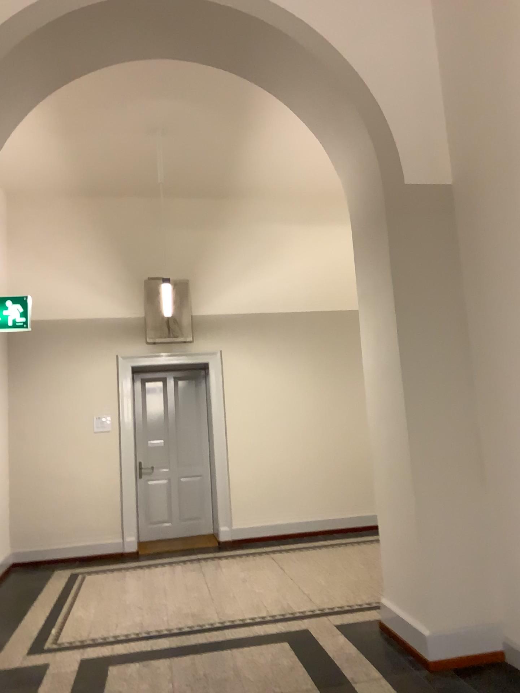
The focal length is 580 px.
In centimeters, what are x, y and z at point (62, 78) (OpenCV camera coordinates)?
(-137, -184, 400)

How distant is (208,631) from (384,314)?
268 centimetres

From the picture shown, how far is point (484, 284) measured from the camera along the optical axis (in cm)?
360

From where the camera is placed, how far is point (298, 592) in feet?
16.3

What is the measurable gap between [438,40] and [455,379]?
234cm

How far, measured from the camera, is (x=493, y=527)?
362 centimetres

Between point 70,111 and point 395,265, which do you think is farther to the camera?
point 70,111

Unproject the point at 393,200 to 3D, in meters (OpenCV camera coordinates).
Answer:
(0.87, -0.95, 3.81)

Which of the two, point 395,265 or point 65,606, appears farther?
point 65,606

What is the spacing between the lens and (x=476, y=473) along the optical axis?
12.1ft

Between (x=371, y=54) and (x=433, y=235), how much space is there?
1.33 metres

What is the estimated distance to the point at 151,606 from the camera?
192 inches

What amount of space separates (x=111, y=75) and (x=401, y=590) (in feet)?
14.8

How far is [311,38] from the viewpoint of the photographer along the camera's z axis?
3865mm

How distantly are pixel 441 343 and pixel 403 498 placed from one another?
3.44 feet

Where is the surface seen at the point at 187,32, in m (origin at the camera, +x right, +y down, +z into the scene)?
(-0.52, -2.19, 4.07)

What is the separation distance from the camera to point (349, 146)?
4.14 meters

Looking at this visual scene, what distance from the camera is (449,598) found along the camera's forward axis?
138 inches

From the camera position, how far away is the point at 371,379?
397cm

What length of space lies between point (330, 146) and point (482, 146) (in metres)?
1.20
